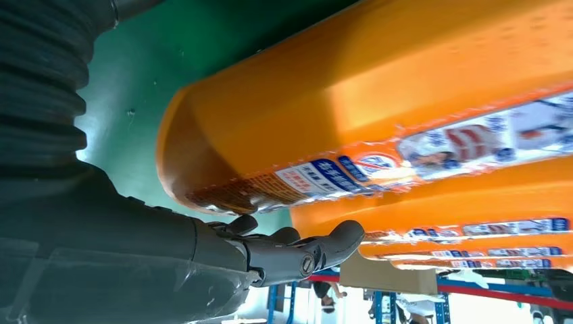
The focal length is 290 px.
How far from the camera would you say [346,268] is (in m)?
0.78

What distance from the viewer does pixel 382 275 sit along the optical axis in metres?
0.73
